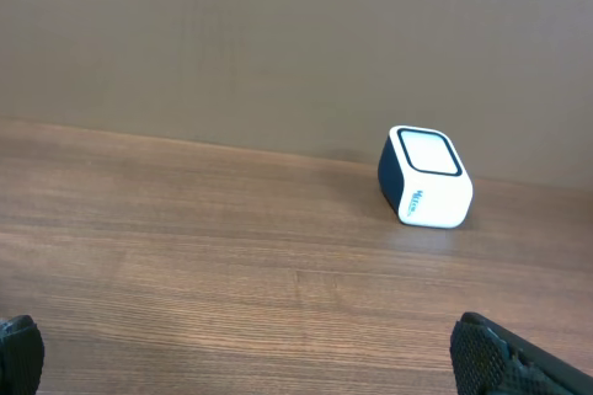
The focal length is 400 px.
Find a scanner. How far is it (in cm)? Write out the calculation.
Pixel: (425, 175)
Endpoints: (377, 172), (471, 182)
Size in the image = sqrt((471 - 377)^2 + (182 - 172)^2) = 95 px
True size: about 11.7 cm
Depth = focal length * true size / size in the image = 400 * 11.7 / 95 = 49.3 cm
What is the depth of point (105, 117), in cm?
59.1
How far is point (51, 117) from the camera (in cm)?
58.7
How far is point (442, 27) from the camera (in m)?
0.538
